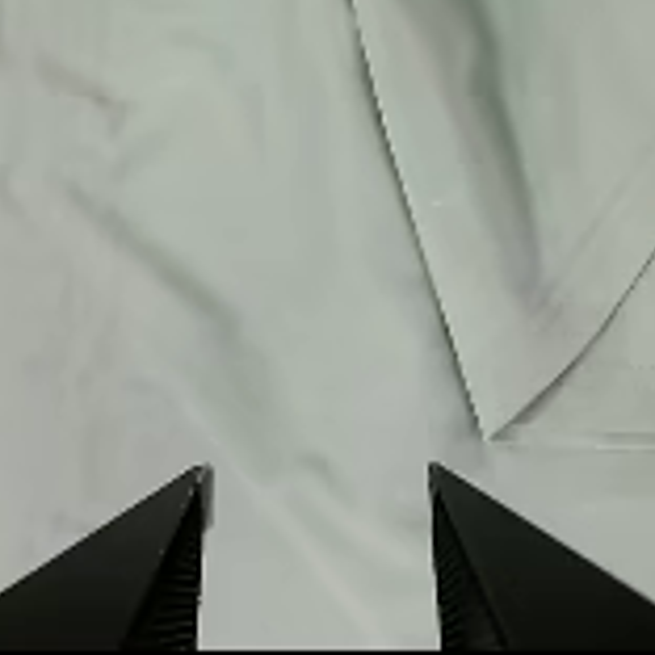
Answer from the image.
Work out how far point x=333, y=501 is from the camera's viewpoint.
36.9 centimetres.
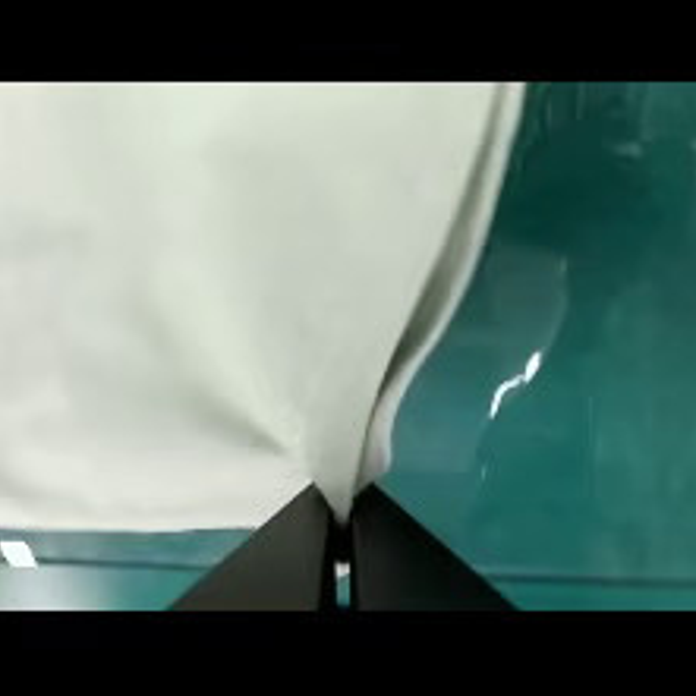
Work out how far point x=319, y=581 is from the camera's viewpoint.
12.5 centimetres.
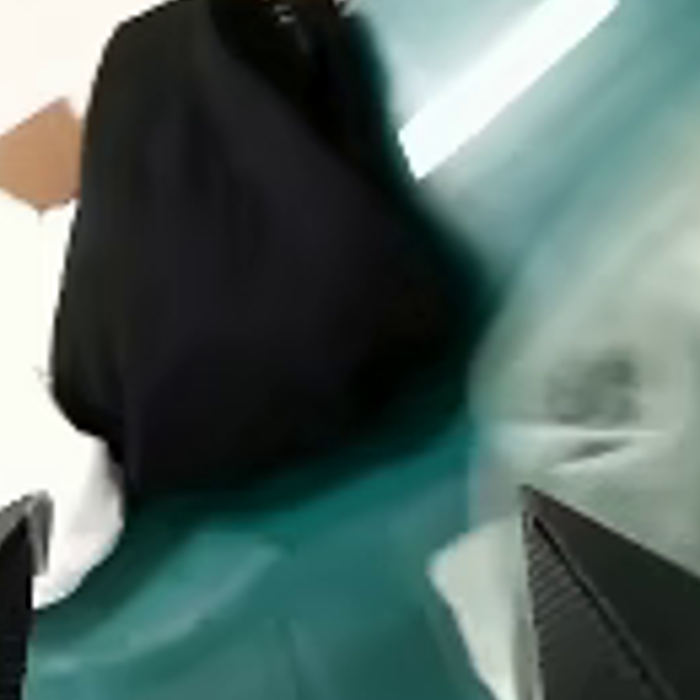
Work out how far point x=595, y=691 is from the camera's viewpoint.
14.2 centimetres.
